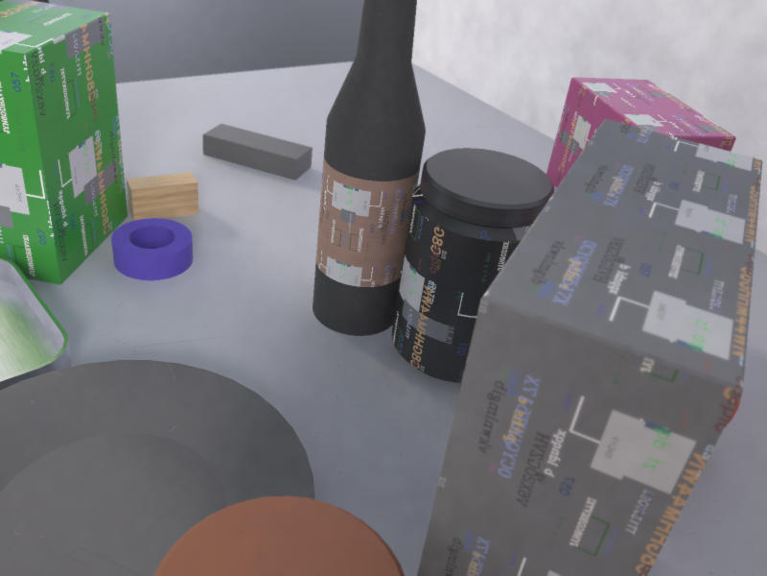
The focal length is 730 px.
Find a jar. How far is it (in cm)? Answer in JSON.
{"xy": [459, 250], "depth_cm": 40.7}
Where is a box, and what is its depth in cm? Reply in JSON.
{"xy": [601, 365], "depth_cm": 16.9}
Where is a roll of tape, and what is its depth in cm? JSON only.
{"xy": [152, 259], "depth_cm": 50.9}
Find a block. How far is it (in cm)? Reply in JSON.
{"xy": [257, 151], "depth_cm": 67.2}
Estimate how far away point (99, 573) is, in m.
0.33
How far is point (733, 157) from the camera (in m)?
0.27
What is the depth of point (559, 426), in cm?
18.2
